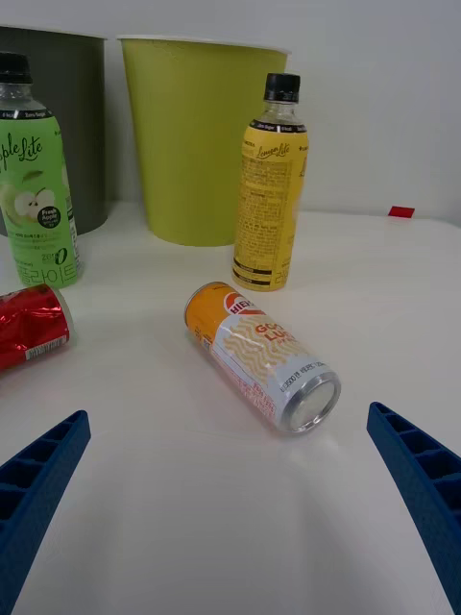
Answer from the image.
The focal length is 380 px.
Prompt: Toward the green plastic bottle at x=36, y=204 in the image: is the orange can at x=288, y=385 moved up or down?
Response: up

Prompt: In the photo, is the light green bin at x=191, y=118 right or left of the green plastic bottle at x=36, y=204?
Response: right

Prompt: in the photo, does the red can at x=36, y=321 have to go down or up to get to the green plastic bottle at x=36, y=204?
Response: up

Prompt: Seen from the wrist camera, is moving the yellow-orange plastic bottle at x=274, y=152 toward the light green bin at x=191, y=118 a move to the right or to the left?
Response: left

